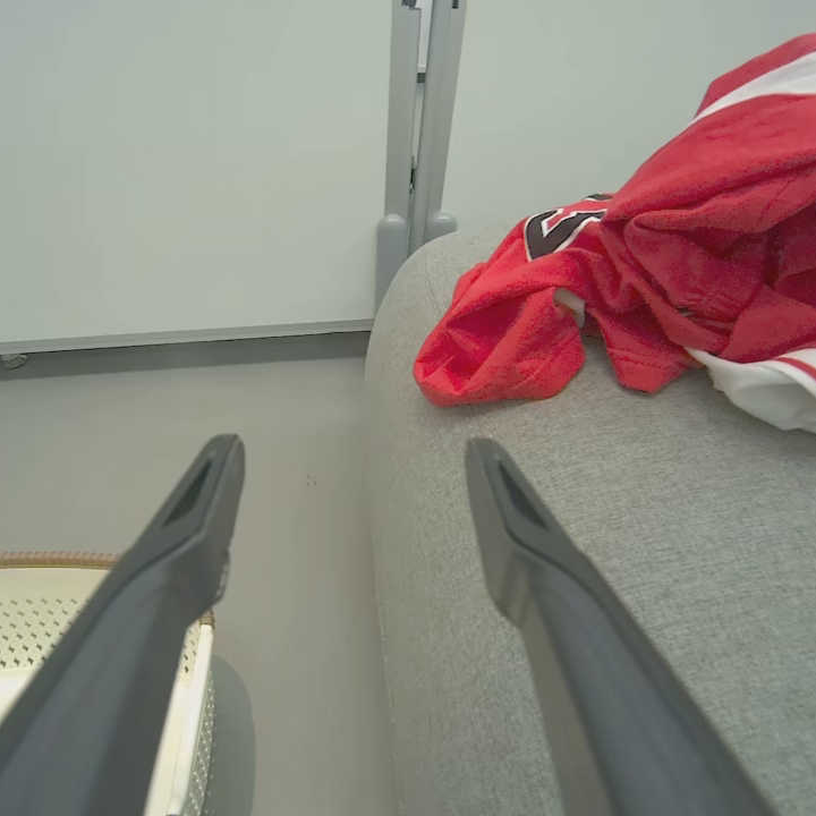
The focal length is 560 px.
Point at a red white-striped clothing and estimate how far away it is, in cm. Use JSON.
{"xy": [815, 256], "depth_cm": 21.9}
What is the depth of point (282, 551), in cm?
61.0
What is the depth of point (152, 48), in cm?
58.6
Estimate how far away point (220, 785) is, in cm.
44.3
